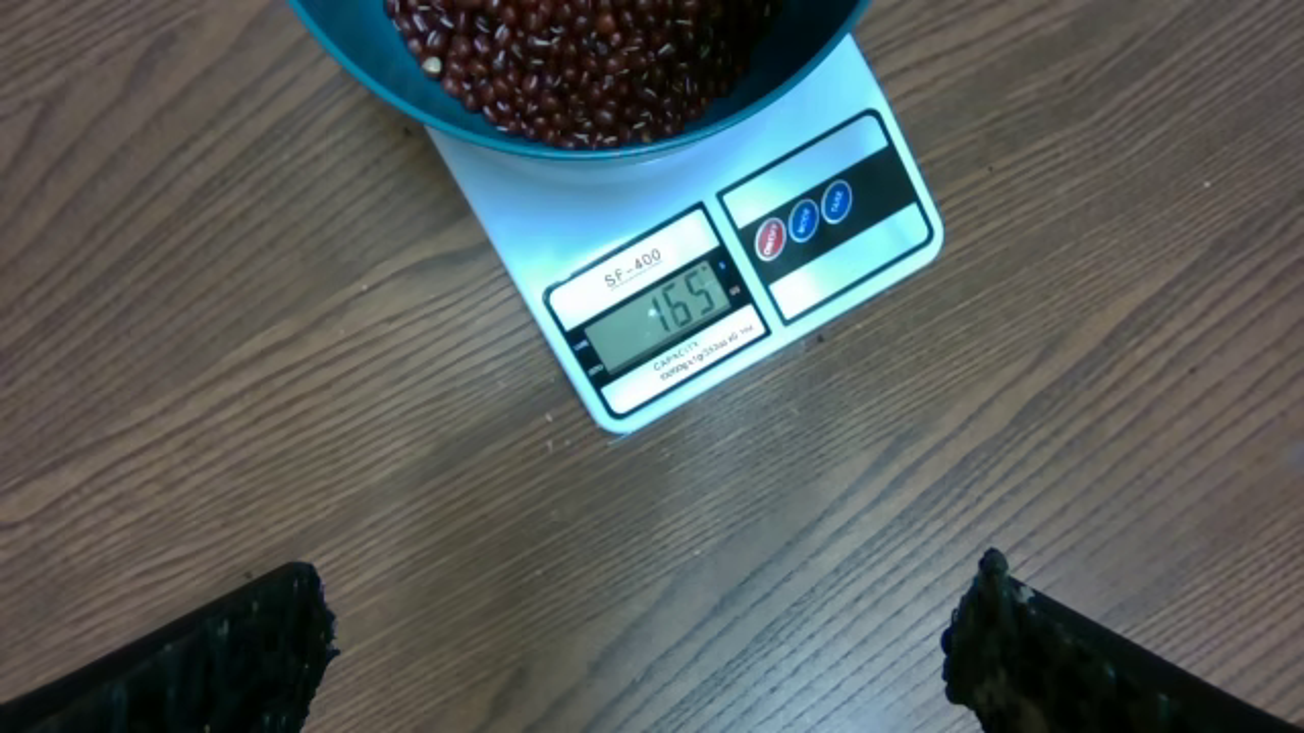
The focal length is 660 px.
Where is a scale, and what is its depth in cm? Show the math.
Position in the image: (685, 255)
Endpoints: (518, 289), (878, 90)
Apparent size = √((878 − 518)² + (289 − 90)²) = 411 px
Real size ≈ 15.1 cm
Depth = focal length × real size ÷ apparent size = 660 × 15.1 ÷ 411 = 24.2 cm
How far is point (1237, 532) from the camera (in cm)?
27.4
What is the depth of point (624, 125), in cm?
21.1
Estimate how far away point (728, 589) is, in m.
0.264
